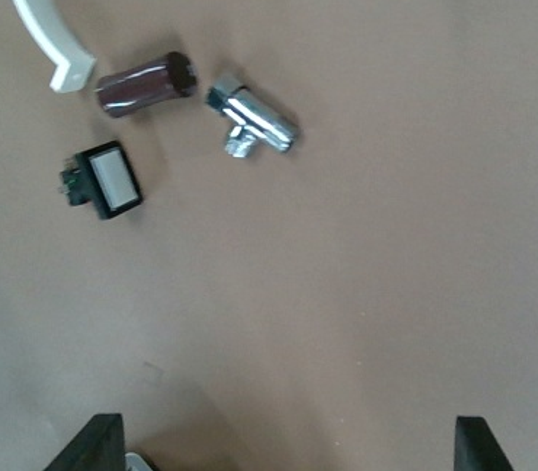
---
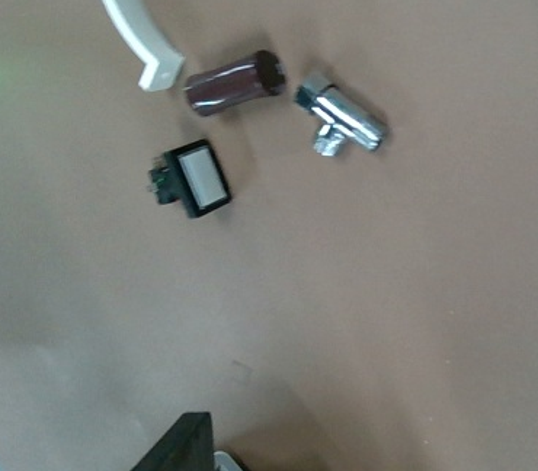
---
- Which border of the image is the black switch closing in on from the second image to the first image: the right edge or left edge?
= left edge
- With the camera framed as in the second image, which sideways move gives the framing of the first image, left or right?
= right
